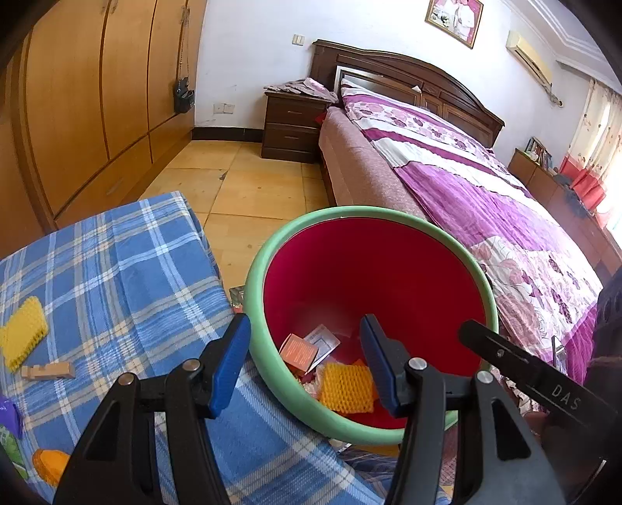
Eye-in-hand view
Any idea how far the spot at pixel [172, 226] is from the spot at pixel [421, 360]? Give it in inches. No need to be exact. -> approximately 10 inches
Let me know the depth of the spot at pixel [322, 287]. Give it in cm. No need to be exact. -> approximately 34 centimetres
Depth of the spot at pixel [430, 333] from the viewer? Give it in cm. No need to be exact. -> approximately 27 centimetres
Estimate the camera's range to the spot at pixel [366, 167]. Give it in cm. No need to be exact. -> approximately 81 centimetres
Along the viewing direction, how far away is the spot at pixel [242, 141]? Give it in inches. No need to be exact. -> approximately 73 inches
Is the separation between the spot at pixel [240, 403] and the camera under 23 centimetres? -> yes
